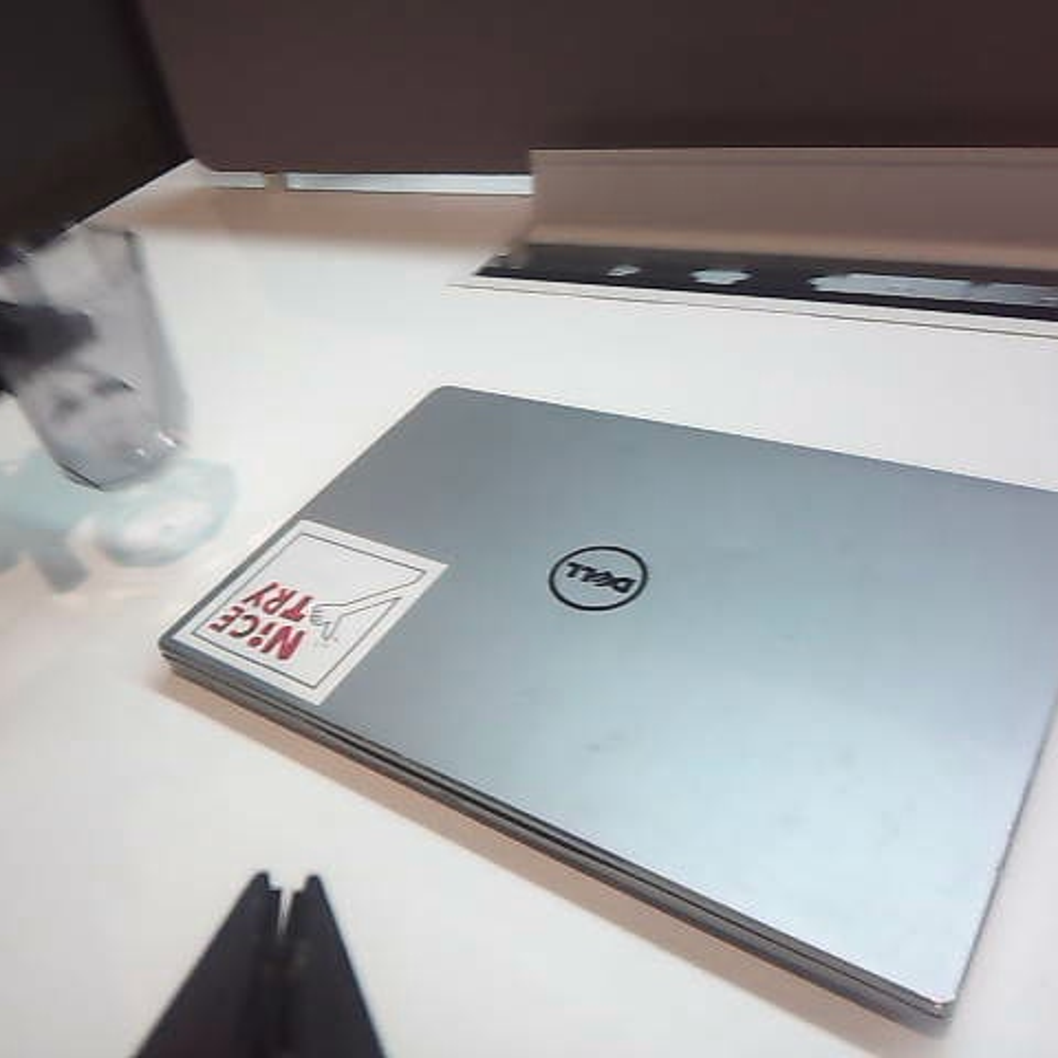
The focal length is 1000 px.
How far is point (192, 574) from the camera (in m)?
0.517
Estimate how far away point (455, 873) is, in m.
0.344
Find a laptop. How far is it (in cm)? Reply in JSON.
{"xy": [739, 673], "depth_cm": 35.9}
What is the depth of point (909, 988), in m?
0.265
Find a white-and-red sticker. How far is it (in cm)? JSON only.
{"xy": [329, 594], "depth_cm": 44.7}
